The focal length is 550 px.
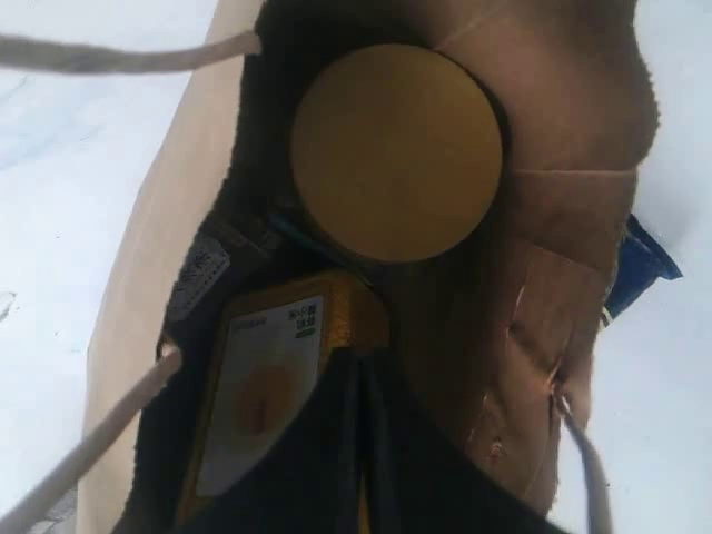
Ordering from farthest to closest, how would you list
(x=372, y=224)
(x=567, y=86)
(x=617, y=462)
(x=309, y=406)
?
(x=617, y=462)
(x=372, y=224)
(x=567, y=86)
(x=309, y=406)

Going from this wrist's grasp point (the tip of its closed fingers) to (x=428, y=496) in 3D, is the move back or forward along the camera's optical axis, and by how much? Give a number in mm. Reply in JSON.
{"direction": "back", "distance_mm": 53}

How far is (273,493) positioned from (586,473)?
36.9 centimetres

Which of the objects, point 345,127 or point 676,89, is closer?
point 345,127

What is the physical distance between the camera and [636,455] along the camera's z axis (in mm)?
373

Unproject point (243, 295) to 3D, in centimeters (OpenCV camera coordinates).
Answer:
(-6.1, 2.9, 29.8)

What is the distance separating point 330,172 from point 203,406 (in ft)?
0.44

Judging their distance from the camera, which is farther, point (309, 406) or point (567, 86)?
point (567, 86)

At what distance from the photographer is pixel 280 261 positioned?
1.011ft

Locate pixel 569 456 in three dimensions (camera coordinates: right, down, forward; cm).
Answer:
(14.6, 14.6, 37.6)

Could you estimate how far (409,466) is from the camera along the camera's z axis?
0.242 ft

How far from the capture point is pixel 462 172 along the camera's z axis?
9.08 inches

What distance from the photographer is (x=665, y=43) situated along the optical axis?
0.42m

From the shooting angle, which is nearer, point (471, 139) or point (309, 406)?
point (309, 406)

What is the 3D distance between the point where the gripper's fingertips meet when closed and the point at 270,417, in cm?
13.6

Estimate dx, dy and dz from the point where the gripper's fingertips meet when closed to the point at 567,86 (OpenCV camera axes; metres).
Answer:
(0.064, -0.080, 0.050)

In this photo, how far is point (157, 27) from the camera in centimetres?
41.2

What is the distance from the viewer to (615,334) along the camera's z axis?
386mm

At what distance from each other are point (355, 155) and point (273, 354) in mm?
103

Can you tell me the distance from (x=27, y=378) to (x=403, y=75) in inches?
12.66

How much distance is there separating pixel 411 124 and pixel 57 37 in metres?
0.32

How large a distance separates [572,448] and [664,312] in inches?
4.53

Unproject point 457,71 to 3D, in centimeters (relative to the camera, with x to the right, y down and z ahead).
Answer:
(4.4, -7.3, 23.5)

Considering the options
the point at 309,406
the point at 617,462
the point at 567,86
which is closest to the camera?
the point at 309,406

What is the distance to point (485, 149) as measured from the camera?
23.2 cm

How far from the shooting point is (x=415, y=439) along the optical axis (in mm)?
81

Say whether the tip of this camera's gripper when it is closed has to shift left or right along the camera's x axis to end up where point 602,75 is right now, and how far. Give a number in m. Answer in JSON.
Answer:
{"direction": "right", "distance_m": 0.068}
